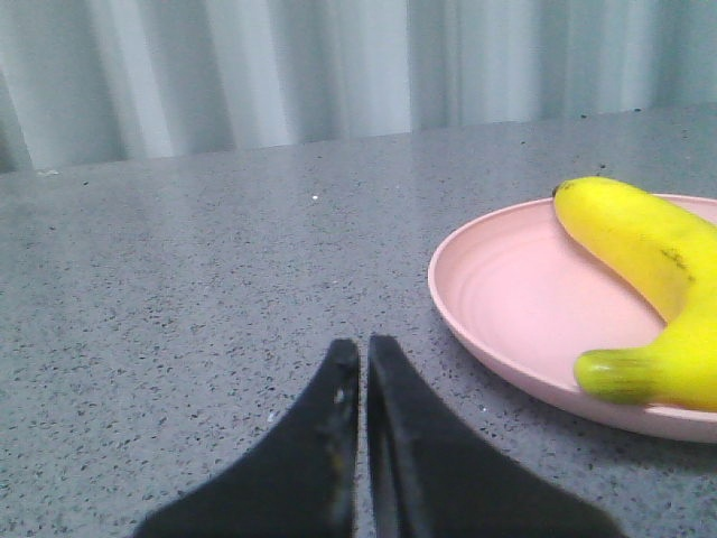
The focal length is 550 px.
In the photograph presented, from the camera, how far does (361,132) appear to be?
68.4cm

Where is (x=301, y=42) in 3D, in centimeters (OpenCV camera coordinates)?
(-6.6, -23.6, 64.1)

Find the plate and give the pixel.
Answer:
[510, 304]

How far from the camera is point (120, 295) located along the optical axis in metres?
0.347

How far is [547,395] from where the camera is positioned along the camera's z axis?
0.204 meters

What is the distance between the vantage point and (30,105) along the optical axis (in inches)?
26.04

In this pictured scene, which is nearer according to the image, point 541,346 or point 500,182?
point 541,346

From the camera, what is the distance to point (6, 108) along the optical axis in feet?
2.170

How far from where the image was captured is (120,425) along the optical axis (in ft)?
0.778

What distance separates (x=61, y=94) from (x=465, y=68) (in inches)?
18.79

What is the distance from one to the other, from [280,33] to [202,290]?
0.400 meters

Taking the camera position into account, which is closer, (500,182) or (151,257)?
(151,257)

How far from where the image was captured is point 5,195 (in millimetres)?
576

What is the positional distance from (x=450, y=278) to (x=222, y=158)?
423 mm

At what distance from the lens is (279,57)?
0.648m

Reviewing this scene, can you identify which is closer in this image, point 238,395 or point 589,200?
point 238,395

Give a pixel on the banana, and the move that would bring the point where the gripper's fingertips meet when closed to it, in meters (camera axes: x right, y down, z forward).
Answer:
[657,281], offset (0.133, -0.017, 0.132)

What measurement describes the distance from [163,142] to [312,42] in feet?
0.725

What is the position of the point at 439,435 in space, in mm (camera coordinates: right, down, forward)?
(11, 25, 74)
